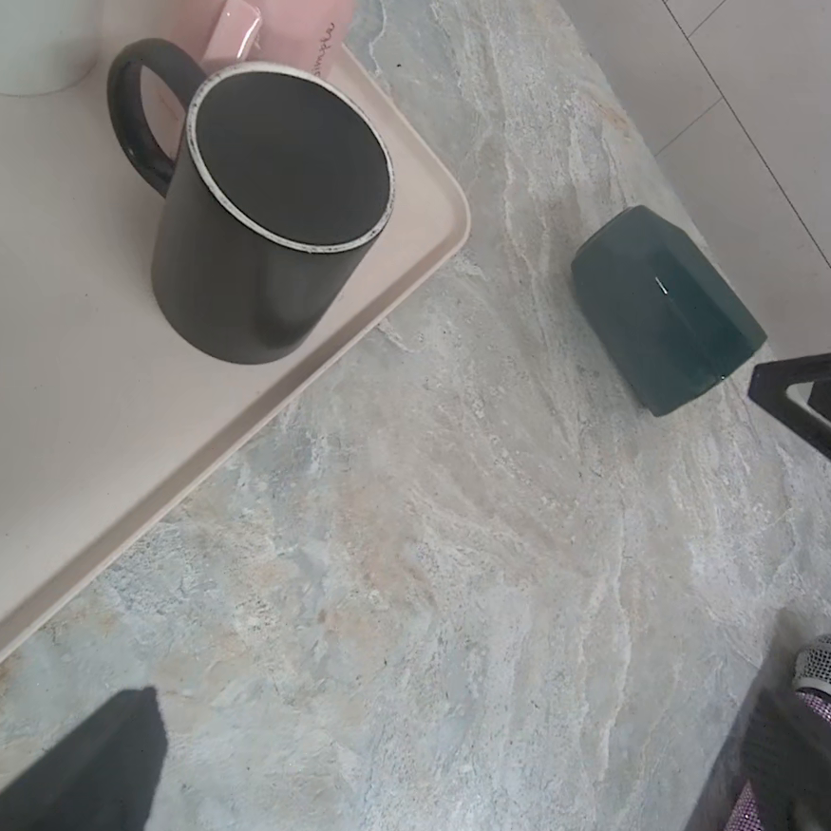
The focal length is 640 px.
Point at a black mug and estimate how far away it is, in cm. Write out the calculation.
Position in the image: (279, 194)
Endpoints: (162, 211), (389, 155)
Size in pixels = sqrt((389 - 162)^2 + (211 - 155)^2) = 234 px
True size ≈ 8.9 cm
Depth = focal length * true size / size in pixels = 640 * 8.9 / 234 = 24.3 cm
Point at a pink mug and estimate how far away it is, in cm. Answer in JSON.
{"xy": [267, 4], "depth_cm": 26.3}
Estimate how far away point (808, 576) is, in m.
0.463
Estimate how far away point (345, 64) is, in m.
0.397
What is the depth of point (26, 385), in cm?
24.8
